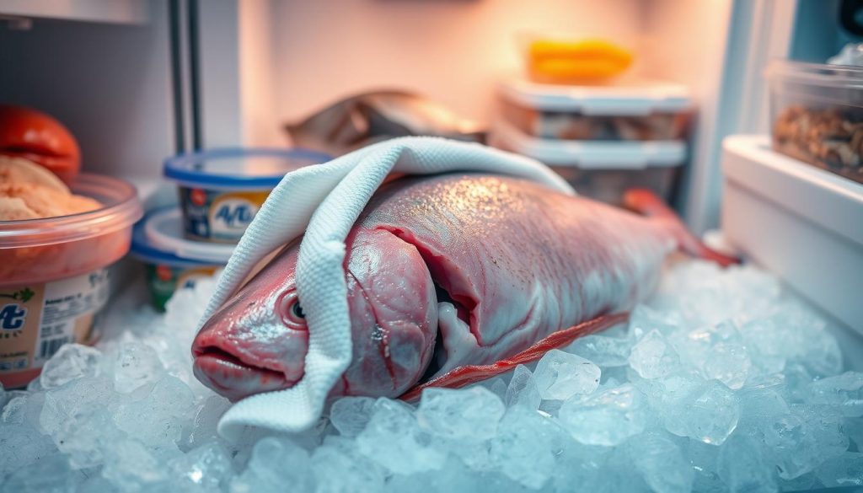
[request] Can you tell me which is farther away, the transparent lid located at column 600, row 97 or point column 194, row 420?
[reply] The transparent lid located at column 600, row 97 is further.
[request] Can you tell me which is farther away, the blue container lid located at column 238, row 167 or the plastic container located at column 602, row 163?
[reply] The plastic container is further.
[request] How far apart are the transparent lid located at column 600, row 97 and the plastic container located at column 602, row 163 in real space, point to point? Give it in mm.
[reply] Somewhere around 63 mm.
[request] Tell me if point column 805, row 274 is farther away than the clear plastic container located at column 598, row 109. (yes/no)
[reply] no
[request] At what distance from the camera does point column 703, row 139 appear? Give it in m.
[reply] It's about 1.028 m away.
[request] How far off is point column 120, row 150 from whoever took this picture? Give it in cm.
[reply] Its depth is about 94.9 cm.
